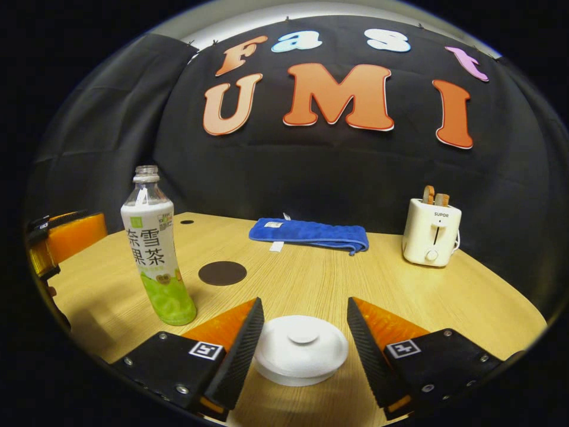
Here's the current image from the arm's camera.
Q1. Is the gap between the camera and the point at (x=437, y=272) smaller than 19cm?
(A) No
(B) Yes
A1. (A)

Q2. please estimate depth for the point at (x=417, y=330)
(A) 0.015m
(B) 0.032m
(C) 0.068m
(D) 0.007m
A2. (C)

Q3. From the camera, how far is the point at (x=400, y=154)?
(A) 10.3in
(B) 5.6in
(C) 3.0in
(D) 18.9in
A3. (D)

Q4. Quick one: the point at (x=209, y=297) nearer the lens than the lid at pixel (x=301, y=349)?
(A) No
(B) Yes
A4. (A)

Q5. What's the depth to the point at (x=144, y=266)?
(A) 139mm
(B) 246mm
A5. (A)

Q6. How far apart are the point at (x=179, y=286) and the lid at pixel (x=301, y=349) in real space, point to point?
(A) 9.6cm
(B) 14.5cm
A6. (B)

